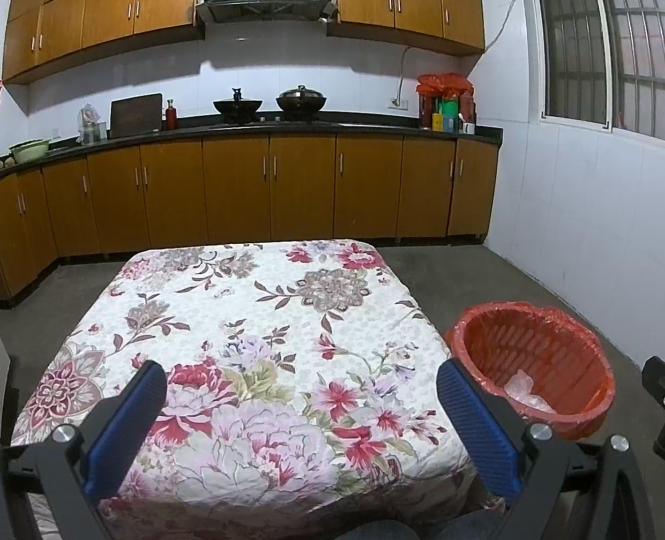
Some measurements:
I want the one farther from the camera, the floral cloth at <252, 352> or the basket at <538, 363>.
The basket.
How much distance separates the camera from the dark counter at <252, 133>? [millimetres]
1665 millimetres.
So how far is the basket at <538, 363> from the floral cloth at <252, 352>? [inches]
19.8 inches.
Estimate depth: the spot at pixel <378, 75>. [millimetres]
2150 millimetres.
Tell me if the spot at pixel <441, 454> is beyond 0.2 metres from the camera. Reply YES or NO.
YES.
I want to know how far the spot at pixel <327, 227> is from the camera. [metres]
1.988 metres.
